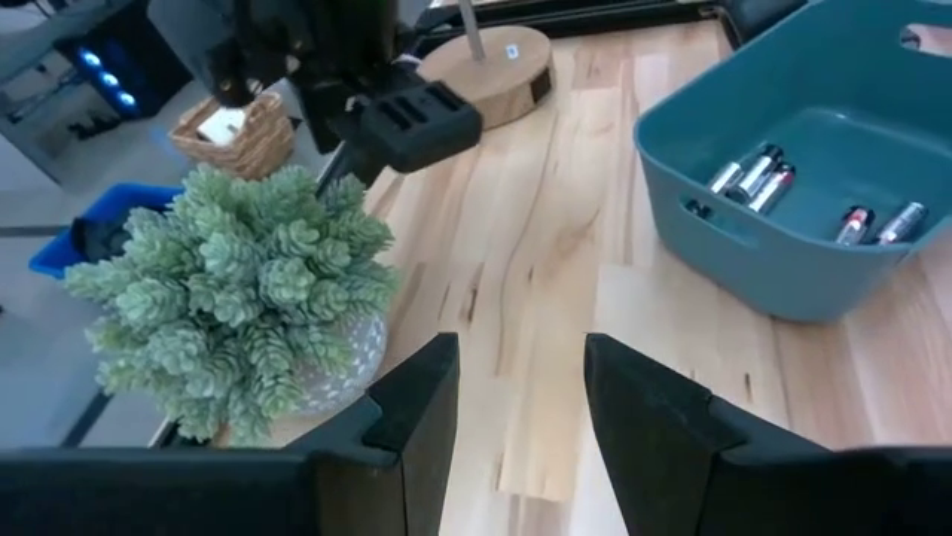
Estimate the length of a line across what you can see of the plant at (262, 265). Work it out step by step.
Real span ≈ 14.4 cm
Endpoints: (124, 391), (356, 182)
Span in the image = √((356 − 124)² + (391 − 182)²) = 312 px
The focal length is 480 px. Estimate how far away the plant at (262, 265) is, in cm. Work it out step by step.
Depth = focal length × real span ÷ span in the image = 480 × 14.4 ÷ 312 = 22.2 cm
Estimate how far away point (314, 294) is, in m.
0.216
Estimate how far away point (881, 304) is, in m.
0.254
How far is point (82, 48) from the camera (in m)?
2.632
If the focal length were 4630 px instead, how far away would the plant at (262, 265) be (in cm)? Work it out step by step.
Depth = focal length × real span ÷ span in the image = 4630 × 14.4 ÷ 312 = 213.7 cm
